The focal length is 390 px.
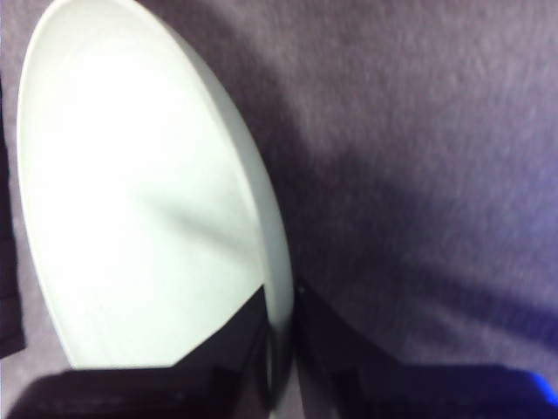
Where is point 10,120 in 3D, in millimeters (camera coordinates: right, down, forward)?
(-191, -62, 275)

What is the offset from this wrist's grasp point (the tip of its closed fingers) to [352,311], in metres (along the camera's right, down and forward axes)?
(0.024, 0.009, 0.009)

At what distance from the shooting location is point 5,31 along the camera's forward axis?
257 millimetres

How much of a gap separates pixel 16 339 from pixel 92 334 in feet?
0.529

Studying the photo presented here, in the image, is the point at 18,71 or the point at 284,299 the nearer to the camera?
the point at 284,299

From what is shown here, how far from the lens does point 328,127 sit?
13.3 cm

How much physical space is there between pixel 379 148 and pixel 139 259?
0.443 feet

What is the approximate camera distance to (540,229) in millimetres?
105

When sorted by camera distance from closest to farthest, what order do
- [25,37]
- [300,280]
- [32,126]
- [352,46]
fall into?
[352,46] < [300,280] < [32,126] < [25,37]

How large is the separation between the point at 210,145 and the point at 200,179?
0.054ft

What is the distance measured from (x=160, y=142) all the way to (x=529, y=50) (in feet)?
0.427

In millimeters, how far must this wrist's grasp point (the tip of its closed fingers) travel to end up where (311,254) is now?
20

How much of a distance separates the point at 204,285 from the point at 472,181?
11.4 cm

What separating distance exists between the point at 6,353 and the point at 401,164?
359mm

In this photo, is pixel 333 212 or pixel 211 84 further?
pixel 333 212

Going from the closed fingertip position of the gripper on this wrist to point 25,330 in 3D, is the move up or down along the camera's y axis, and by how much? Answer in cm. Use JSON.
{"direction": "down", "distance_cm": 7.3}

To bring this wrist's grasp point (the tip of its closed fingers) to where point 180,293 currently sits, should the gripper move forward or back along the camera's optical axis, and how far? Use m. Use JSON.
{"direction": "forward", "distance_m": 0.050}

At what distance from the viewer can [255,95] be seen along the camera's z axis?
14.8 cm

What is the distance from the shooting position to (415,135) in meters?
0.118

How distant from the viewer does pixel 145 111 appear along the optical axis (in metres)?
0.163

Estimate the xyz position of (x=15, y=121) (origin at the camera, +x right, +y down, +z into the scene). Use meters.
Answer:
(-0.184, -0.060, 0.271)

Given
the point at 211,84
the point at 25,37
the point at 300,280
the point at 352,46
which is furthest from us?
the point at 25,37

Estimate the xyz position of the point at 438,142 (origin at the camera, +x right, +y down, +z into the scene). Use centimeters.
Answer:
(4.4, -2.0, 11.5)

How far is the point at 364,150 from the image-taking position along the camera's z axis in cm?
12.8

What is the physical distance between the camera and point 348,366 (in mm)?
76

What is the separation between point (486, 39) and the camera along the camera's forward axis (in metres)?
0.104
